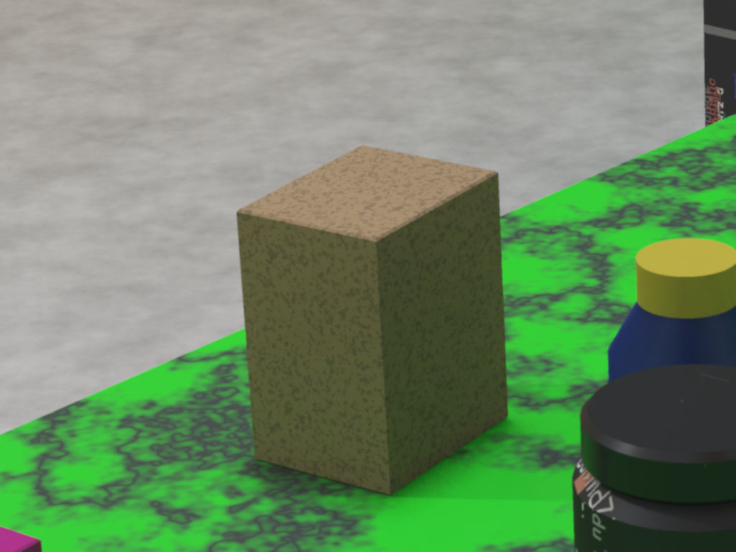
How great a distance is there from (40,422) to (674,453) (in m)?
0.337

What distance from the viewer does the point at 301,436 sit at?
1.024 m

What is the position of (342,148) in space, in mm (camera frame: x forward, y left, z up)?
(3202, 26, 129)

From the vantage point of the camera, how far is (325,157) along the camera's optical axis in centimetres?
318.1

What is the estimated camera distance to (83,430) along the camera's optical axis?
1.070 metres

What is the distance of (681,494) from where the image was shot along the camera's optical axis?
801 mm

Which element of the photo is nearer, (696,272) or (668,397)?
(668,397)

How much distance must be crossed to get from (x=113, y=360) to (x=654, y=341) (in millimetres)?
1841

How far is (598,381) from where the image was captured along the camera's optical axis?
42.68 inches

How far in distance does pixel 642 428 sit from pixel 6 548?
0.198 meters

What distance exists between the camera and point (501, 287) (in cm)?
104.1

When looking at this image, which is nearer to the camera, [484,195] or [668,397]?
[668,397]

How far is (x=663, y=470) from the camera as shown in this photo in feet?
2.624

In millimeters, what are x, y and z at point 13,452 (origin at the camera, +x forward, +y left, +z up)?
(1056, 118, -59)

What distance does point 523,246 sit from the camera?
1.202 metres

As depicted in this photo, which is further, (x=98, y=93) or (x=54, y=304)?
(x=98, y=93)

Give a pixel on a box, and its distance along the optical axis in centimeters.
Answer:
(374, 316), 98.8 centimeters

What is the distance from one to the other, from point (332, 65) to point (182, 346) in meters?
0.763
